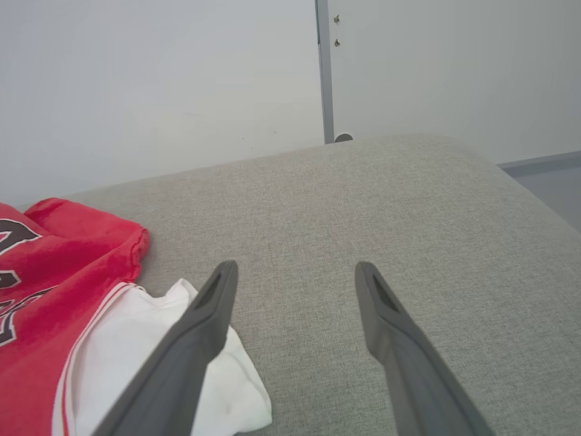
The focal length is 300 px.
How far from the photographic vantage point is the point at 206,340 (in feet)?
0.271

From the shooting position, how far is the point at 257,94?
544 mm

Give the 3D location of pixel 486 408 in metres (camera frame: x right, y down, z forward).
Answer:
(0.111, 0.108, 0.165)

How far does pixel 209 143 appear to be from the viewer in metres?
0.587

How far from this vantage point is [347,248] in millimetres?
261

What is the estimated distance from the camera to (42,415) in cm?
17.9

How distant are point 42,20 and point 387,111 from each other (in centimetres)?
63.4

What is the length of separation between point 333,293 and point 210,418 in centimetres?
11.3

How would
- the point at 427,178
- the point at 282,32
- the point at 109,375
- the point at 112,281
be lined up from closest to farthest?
the point at 109,375
the point at 112,281
the point at 427,178
the point at 282,32

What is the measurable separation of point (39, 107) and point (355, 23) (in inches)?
22.62

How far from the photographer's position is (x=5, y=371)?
0.201m

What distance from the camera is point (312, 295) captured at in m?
0.228

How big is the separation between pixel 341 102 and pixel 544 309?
0.534 metres

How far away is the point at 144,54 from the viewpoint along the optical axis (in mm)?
479

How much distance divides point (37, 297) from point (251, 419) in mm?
198

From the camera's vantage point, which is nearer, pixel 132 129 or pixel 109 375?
pixel 109 375

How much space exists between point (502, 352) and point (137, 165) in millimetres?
622

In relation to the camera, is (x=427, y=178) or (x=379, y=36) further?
(x=379, y=36)

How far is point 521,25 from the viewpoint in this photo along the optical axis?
1.932 feet

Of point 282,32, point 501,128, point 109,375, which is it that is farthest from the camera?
point 501,128

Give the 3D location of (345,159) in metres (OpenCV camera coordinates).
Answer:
(0.070, -0.075, 0.388)

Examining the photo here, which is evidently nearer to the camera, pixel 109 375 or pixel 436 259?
pixel 109 375

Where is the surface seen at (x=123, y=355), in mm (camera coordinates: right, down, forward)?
(-111, 91, 198)
